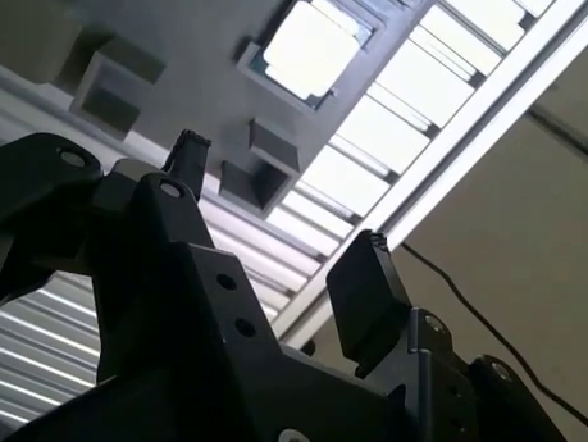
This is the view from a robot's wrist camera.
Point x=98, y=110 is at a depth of 27.0 centimeters.
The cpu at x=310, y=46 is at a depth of 27.4 centimeters.
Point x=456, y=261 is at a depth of 140.9 centimeters.
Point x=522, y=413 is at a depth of 10.1 centimeters.
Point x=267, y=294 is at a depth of 39.0 centimeters.
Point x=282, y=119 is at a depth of 31.1 centimeters.
